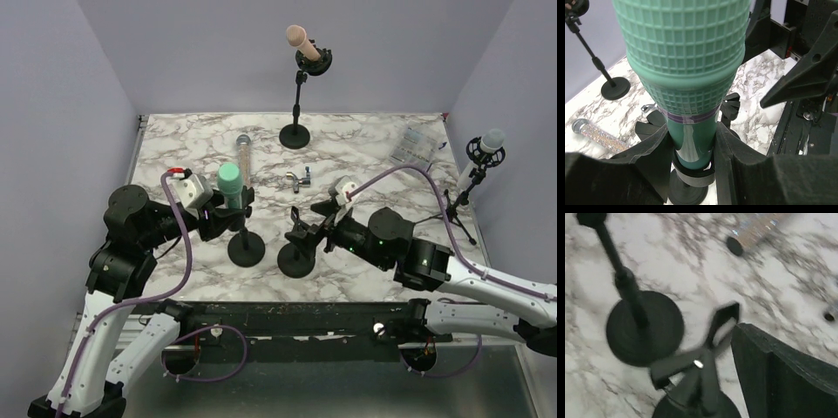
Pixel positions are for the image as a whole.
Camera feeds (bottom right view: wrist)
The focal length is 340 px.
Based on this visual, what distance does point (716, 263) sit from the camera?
0.53 m

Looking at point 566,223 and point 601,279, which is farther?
point 566,223

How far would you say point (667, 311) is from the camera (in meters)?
0.48

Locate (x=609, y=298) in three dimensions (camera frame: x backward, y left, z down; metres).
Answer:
(-0.499, 0.139, -0.025)

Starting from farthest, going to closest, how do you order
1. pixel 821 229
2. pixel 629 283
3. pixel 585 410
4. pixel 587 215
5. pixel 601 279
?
pixel 821 229, pixel 601 279, pixel 585 410, pixel 629 283, pixel 587 215

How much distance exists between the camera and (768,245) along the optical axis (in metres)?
0.55

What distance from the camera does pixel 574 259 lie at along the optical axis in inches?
20.95

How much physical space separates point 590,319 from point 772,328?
258mm

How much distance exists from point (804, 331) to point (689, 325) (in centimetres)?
15.4

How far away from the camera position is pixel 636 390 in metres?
0.44

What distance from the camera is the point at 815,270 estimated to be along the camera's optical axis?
524 mm

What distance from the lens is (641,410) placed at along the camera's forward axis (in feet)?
1.40

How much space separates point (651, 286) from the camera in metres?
0.51

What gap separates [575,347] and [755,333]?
15.25 inches

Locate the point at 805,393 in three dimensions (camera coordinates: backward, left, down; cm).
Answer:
(-8.7, -2.4, 1.8)

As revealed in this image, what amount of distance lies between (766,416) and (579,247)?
0.51 m

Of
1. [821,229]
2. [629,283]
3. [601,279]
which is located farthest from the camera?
[821,229]

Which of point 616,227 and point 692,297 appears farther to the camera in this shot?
point 616,227

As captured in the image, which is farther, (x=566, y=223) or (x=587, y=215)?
(x=566, y=223)

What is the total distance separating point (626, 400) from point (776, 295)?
0.836 ft

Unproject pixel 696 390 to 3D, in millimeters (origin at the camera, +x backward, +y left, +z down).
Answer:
(-214, 4, 45)

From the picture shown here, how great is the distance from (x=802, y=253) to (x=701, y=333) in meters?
0.21

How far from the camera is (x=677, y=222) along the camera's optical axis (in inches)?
22.40
